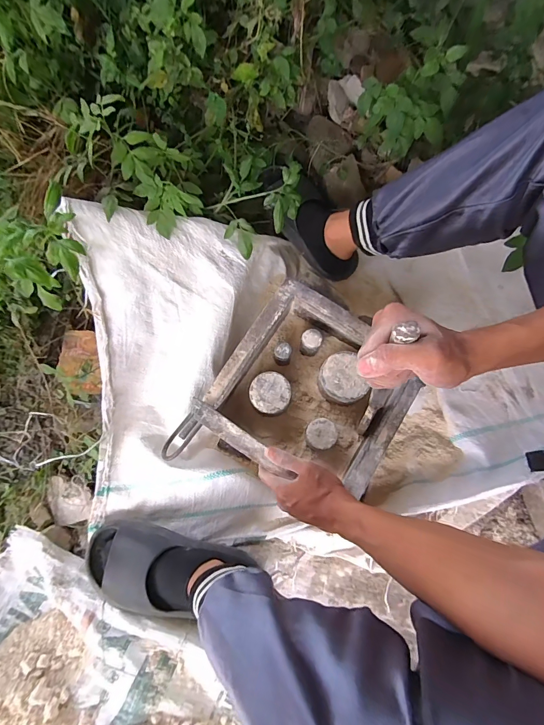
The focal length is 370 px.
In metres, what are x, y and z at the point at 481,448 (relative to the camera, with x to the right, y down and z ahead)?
(0.335, 0.136, 0.577)

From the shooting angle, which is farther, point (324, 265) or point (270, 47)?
point (324, 265)

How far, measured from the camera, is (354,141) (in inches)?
28.26

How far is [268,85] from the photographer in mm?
569

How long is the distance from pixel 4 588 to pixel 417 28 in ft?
3.93

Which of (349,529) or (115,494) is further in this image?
(115,494)

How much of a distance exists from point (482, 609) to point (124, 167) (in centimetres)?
57.9

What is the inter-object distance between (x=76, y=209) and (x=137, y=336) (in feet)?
0.61

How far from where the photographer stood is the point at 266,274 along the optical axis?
0.66 metres

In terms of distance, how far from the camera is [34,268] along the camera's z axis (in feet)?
1.21

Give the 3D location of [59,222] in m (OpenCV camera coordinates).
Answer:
(-0.216, -0.143, 0.378)

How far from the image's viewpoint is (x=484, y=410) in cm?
61.0

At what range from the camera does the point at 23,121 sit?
59.1 cm

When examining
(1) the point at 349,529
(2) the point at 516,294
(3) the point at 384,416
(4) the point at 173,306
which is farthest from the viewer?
(2) the point at 516,294

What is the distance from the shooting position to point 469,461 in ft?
1.89

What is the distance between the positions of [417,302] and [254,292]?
0.31 metres

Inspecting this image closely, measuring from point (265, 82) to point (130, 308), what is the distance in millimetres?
411

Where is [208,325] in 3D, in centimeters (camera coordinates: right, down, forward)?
(-10.3, -6.2, 59.7)

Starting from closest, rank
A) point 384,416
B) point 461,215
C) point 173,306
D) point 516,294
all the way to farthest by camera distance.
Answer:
point 461,215, point 384,416, point 173,306, point 516,294

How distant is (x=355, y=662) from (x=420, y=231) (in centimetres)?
46.8

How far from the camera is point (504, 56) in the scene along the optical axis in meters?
0.82

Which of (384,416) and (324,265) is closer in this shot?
(384,416)

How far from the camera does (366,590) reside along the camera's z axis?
1.819ft
